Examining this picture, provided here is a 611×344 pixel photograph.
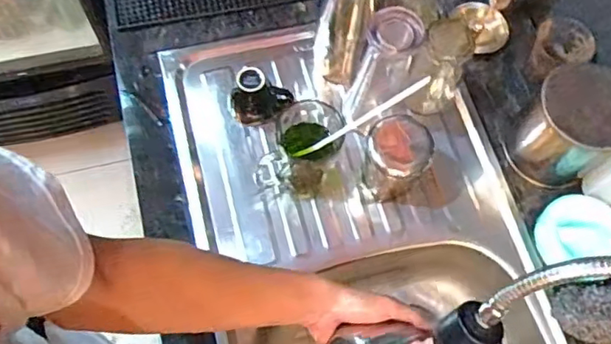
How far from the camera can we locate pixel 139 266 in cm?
46.2

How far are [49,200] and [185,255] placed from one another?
12.9 centimetres

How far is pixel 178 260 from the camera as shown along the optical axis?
0.485 meters

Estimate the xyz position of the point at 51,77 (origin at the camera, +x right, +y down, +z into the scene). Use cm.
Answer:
(-62.2, -23.2, 138.3)

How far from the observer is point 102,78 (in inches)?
55.54

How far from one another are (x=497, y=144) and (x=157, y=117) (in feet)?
1.500

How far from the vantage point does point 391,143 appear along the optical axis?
639mm

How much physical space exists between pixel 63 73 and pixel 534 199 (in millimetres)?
1139

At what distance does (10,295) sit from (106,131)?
1308mm

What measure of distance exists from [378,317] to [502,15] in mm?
482

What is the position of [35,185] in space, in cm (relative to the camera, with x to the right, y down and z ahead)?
(-19.5, 1.0, 40.8)

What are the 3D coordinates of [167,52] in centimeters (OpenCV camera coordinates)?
(-19.0, -16.4, 77.5)

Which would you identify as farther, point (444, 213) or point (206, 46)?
point (206, 46)

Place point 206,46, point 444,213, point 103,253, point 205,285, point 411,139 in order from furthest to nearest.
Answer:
point 206,46 > point 444,213 > point 411,139 > point 205,285 > point 103,253

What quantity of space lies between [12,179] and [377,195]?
43.4 centimetres

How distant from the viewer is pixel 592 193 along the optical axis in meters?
0.710

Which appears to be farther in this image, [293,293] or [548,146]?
[548,146]

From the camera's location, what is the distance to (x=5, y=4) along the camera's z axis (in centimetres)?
128.5

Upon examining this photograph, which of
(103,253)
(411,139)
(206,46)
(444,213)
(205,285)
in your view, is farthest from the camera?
(206,46)

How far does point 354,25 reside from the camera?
0.701 m

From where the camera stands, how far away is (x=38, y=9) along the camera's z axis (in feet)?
4.278

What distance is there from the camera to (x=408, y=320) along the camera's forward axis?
0.605 metres

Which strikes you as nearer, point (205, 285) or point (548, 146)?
point (205, 285)
